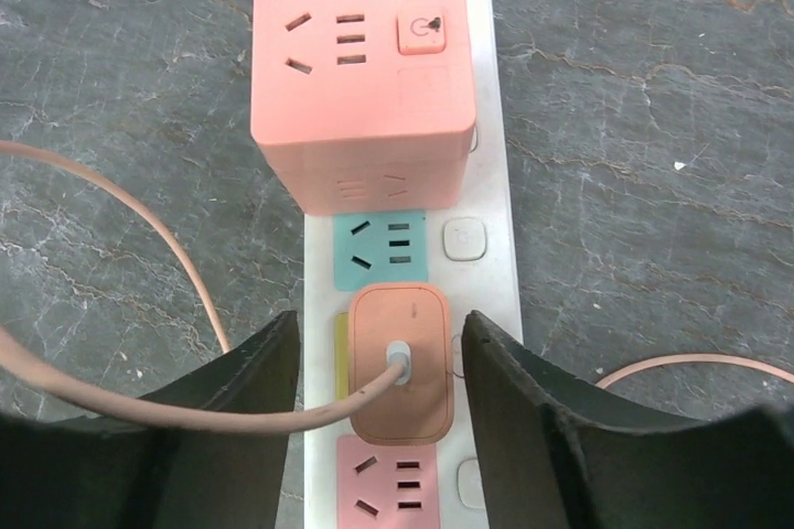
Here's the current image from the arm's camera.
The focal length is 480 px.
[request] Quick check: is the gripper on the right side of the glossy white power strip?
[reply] Nope.
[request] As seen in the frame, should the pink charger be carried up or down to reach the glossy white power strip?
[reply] down
